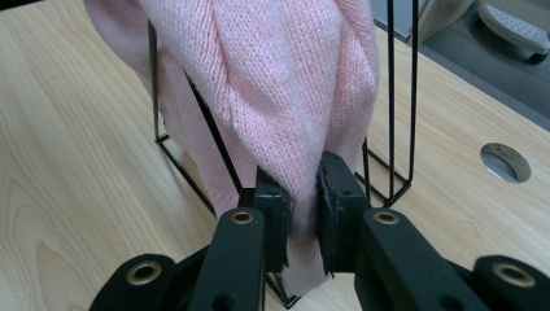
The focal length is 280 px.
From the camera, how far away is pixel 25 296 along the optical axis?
7.72 inches

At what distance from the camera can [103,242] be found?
0.719ft

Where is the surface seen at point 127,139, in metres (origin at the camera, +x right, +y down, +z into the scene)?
(-0.143, -0.016, 0.275)

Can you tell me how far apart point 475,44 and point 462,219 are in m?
1.594

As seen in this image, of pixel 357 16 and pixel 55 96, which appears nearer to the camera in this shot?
pixel 357 16

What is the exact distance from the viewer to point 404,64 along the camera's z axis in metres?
0.371

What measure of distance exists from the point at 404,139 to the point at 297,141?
25.3cm

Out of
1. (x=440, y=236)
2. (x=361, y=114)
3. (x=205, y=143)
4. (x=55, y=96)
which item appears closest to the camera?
(x=361, y=114)

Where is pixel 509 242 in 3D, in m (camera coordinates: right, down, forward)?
(0.204, 0.076, 0.243)

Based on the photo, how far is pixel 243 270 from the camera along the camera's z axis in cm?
5.2

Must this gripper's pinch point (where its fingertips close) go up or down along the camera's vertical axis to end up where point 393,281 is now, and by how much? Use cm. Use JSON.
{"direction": "down", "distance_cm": 1.7}

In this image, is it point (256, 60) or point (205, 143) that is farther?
point (205, 143)

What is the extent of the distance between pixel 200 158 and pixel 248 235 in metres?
0.087

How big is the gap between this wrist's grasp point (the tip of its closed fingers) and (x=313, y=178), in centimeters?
2.4

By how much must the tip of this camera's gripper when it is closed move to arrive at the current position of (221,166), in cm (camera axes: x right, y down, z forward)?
(-3.4, -0.1, 2.1)

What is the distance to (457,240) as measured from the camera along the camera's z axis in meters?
0.241

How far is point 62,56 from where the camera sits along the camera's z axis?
0.335m

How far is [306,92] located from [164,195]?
0.199 metres

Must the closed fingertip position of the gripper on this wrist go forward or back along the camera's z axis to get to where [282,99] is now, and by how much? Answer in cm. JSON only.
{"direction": "back", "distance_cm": 3.2}

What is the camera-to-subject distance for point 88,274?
0.206 m

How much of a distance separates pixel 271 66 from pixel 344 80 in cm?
3.0

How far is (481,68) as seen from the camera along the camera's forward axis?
1.335 m

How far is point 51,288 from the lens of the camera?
0.655ft

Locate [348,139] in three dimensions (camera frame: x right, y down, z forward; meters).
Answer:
(0.030, -0.006, 0.114)

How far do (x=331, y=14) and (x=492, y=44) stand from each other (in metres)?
1.833

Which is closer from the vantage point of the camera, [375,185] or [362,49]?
[362,49]

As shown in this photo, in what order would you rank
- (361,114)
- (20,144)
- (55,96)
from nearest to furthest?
(361,114) → (20,144) → (55,96)
